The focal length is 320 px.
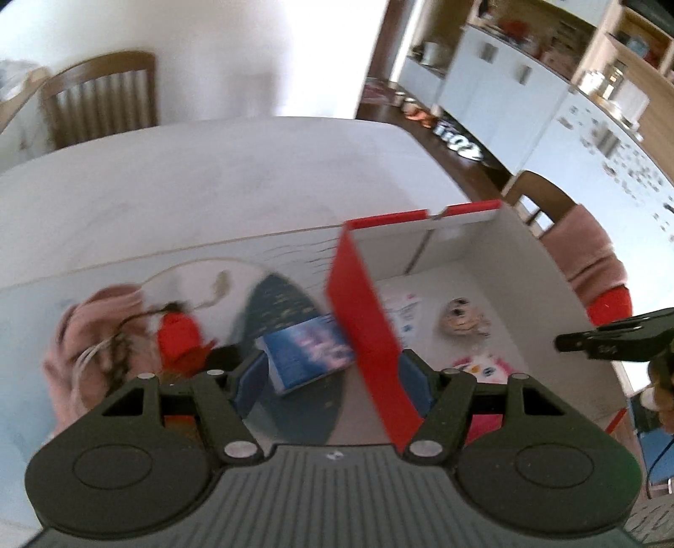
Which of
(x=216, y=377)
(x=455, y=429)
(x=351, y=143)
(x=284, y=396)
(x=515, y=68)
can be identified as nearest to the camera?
(x=455, y=429)

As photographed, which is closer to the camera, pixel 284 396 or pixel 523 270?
pixel 284 396

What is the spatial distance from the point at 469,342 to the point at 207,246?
0.31 metres

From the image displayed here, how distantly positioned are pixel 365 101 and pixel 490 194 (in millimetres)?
1310

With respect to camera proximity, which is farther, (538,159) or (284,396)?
(538,159)

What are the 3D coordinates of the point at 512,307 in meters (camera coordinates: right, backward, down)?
(0.212, -0.336, 0.032)

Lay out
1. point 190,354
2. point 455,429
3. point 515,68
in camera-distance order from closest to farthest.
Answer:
point 455,429 → point 190,354 → point 515,68

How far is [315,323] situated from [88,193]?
0.38 metres

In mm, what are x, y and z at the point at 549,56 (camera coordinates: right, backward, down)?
(1440, -1335, -1505)

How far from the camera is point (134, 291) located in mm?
235

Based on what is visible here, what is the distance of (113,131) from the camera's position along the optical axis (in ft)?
2.75

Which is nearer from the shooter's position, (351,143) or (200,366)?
(200,366)

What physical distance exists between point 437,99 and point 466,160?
0.63 meters

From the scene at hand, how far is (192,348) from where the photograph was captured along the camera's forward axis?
0.747 ft

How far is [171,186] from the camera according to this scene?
0.37m

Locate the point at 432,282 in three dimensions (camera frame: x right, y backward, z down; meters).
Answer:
(0.115, -0.362, 0.001)

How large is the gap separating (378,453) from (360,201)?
0.40 meters

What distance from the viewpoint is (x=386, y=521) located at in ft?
0.13

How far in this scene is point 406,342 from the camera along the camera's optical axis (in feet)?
1.02

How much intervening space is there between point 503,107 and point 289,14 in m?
1.59

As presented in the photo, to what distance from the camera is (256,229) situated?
35.9cm

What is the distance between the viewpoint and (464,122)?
207.3 centimetres

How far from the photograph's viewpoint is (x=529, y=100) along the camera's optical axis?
4.842 feet
